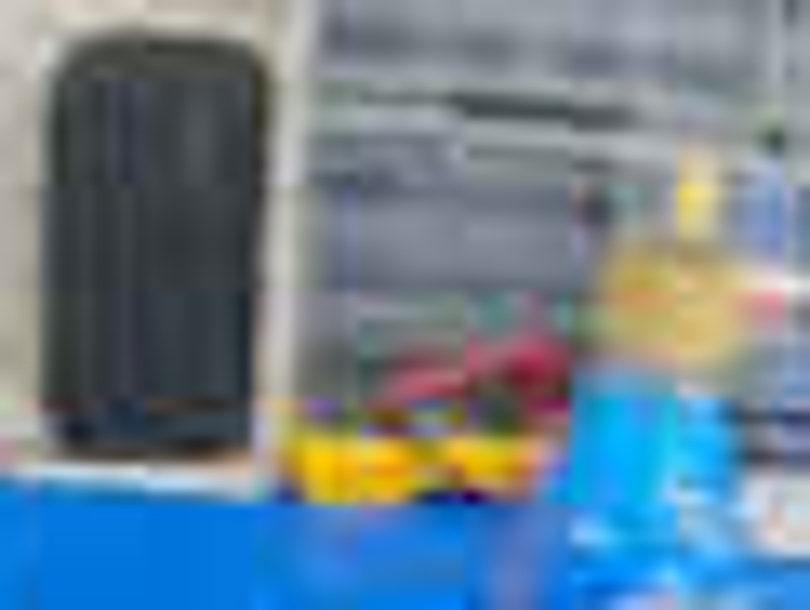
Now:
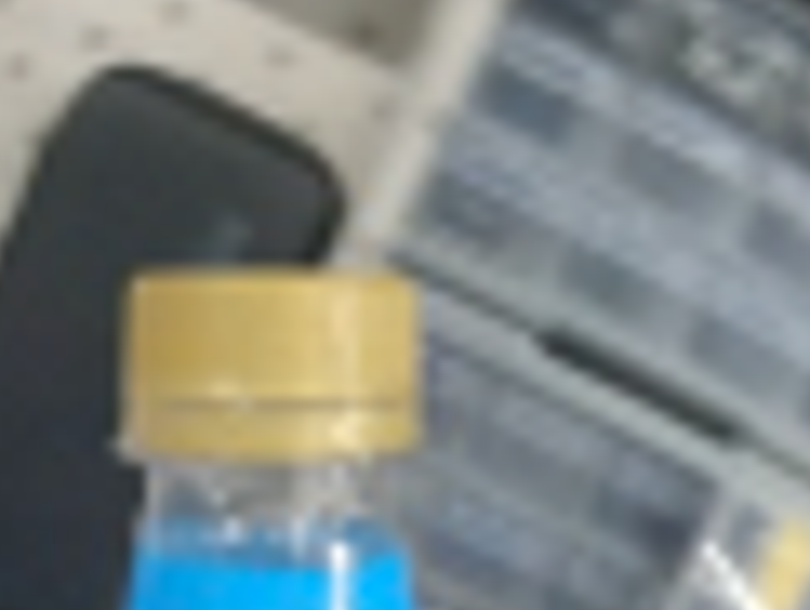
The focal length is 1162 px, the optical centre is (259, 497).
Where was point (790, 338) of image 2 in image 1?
[632, 33]
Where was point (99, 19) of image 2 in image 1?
[40, 14]
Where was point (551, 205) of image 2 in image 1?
[416, 11]
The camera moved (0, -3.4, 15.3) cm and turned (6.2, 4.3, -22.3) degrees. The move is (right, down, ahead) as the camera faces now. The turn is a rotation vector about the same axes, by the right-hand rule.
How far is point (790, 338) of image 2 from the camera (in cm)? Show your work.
Same point in image 1: (632, 33)
Lens distortion: too large to triangulate
Depth by eye ≈ 46.6 cm
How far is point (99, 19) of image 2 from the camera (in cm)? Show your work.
Same point in image 1: (40, 14)
Lens distortion: too large to triangulate
Depth by eye ≈ 44.6 cm
